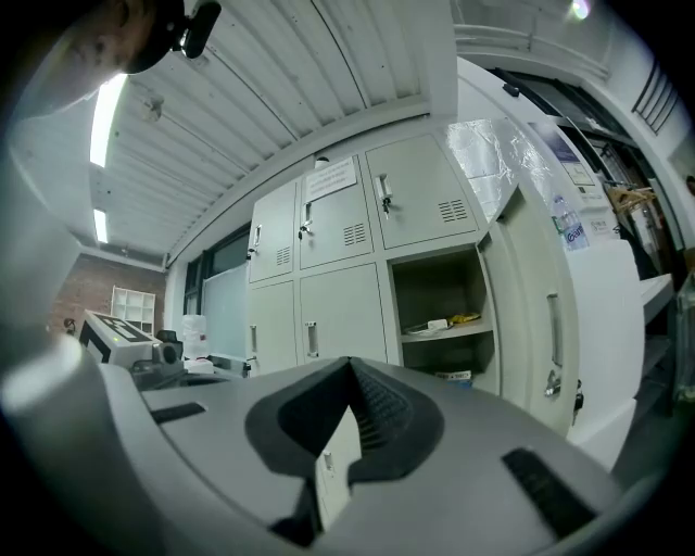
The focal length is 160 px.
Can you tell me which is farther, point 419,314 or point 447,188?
point 419,314

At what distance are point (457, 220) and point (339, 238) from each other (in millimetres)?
350

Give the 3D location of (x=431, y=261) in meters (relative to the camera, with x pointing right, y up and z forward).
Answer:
(0.273, 0.054, 0.515)

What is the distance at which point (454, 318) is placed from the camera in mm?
517

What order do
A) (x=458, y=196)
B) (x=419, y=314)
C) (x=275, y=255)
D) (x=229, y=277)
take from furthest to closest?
(x=229, y=277) > (x=419, y=314) > (x=275, y=255) > (x=458, y=196)

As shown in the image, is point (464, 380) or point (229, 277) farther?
point (229, 277)

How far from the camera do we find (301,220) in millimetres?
600

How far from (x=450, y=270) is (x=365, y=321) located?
21.47 inches

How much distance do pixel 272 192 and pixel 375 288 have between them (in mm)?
711

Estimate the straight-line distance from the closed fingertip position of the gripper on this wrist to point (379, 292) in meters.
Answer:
0.339

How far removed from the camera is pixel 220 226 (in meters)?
2.170

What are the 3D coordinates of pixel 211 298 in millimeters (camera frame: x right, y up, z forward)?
(-2456, -371, 2391)

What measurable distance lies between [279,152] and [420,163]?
69.85 inches

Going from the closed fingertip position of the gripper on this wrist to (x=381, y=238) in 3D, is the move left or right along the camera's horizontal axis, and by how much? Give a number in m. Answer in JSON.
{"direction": "right", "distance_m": 0.098}

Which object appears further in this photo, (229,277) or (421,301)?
(229,277)

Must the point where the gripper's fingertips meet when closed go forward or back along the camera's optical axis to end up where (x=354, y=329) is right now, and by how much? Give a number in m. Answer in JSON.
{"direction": "forward", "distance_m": 0.333}

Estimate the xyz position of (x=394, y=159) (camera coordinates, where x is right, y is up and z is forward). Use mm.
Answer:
(157, 414, 493)

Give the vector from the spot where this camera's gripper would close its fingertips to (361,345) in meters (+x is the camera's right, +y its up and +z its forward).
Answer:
(0.037, -0.133, 0.318)

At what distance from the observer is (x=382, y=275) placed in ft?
1.437

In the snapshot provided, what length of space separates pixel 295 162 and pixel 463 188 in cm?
166.4

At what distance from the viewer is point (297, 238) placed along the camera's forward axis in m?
0.589

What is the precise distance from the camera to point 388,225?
1.508ft

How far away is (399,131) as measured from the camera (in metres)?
1.099

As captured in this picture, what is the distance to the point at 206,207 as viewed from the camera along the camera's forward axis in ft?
6.515

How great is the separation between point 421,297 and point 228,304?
2.567 m

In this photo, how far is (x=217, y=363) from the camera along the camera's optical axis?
2051 mm

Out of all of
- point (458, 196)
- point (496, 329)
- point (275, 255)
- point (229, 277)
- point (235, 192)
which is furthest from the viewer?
point (229, 277)
